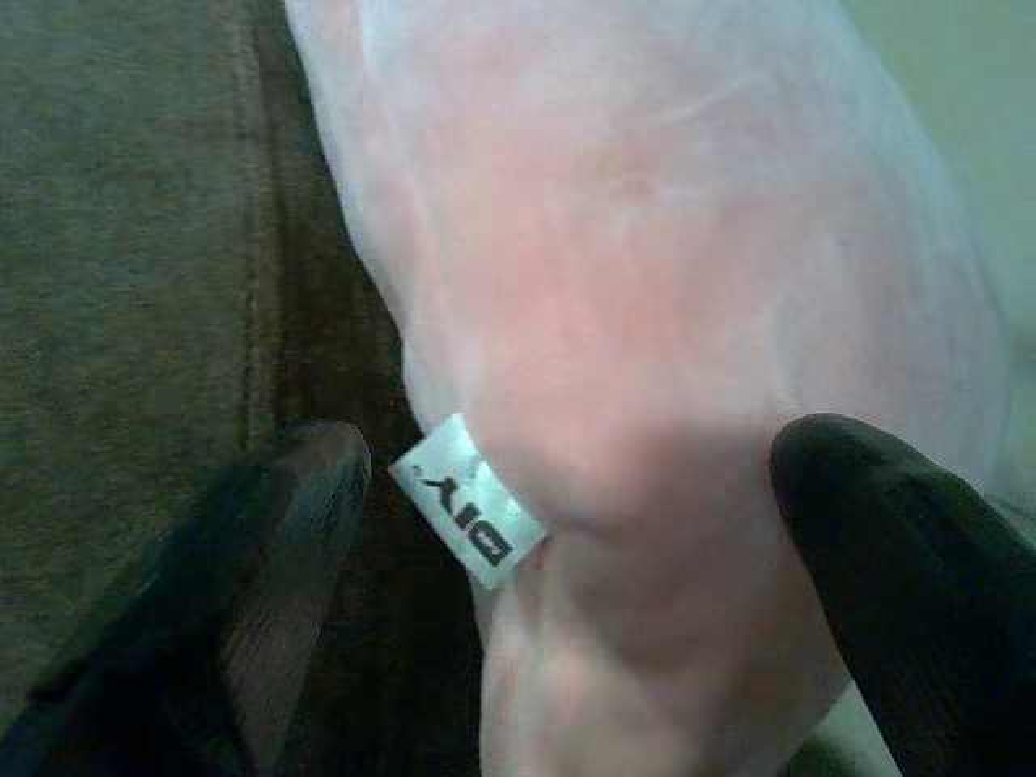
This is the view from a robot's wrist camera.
The camera's distance to the pink cloth comes out to 5 inches.
At its longest, the small white tag measures roughly 1 inch.
The small white tag is at a depth of 4 inches.
